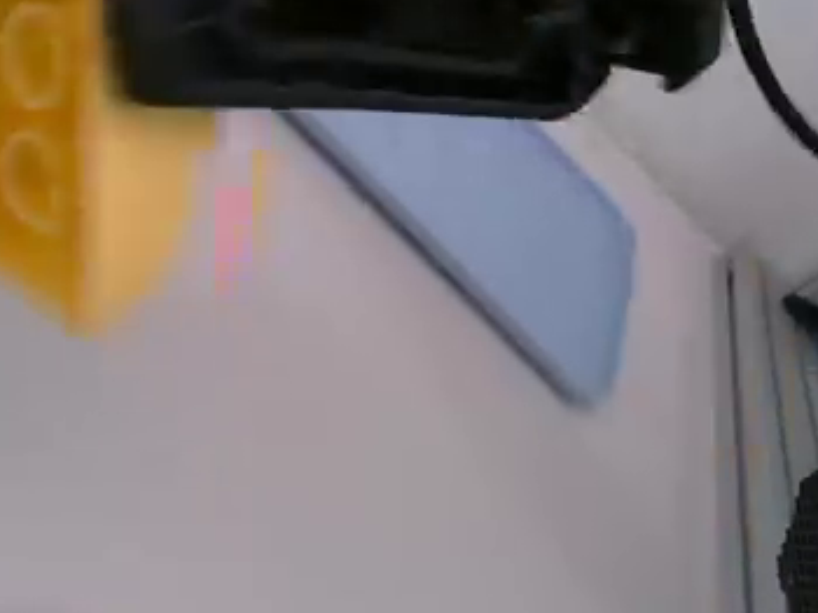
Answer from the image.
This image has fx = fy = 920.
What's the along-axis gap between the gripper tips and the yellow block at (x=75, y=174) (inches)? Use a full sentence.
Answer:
The forward distance from the fingertips along the approach axis to the yellow block at (x=75, y=174) is 0.7 in.
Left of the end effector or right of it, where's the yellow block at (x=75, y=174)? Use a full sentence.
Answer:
Measured against the claw, the yellow block at (x=75, y=174) lies left.
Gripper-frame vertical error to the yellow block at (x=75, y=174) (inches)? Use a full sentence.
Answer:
For the arm to point straight at the yellow block at (x=75, y=174), its up/down shift in the gripper's frame is 1.3 in up.
